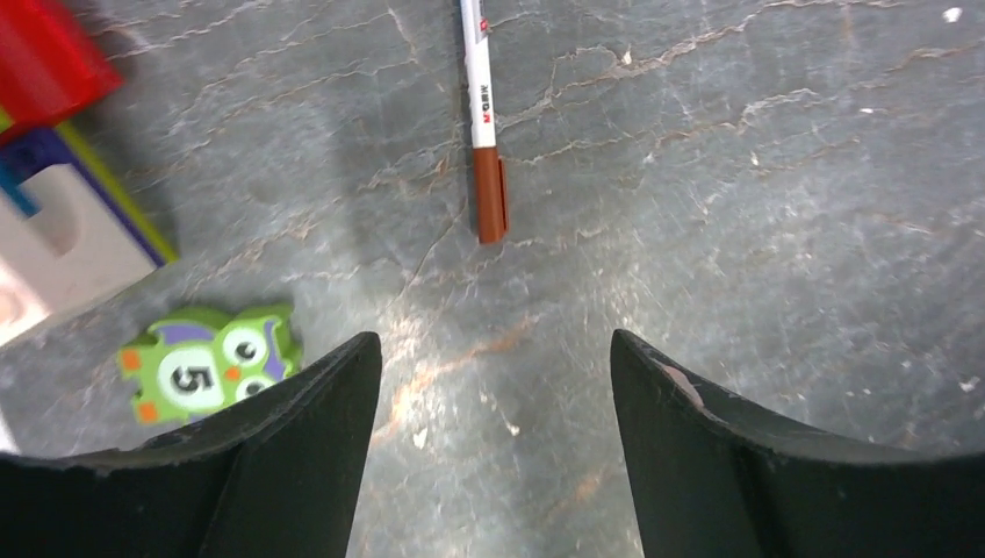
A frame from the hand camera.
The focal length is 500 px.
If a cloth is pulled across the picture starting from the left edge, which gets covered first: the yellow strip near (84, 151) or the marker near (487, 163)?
The yellow strip
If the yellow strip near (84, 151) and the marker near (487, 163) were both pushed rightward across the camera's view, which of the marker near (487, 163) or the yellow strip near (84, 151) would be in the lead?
The marker
